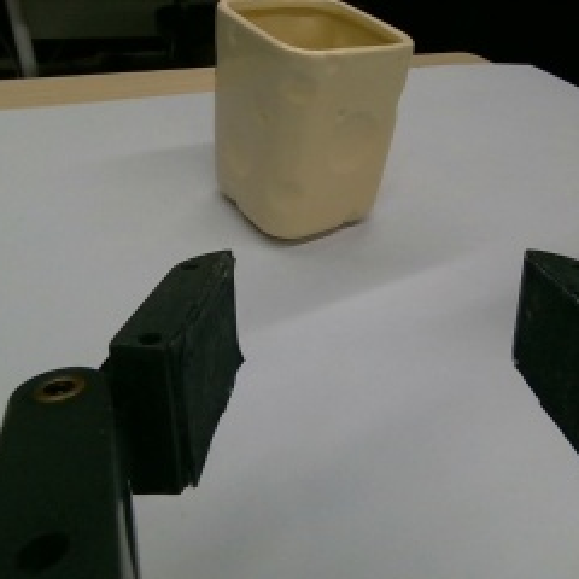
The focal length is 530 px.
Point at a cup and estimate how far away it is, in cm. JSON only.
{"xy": [312, 56], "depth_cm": 22.9}
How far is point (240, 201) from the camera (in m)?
0.304
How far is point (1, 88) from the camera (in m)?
0.430
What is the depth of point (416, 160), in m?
0.408
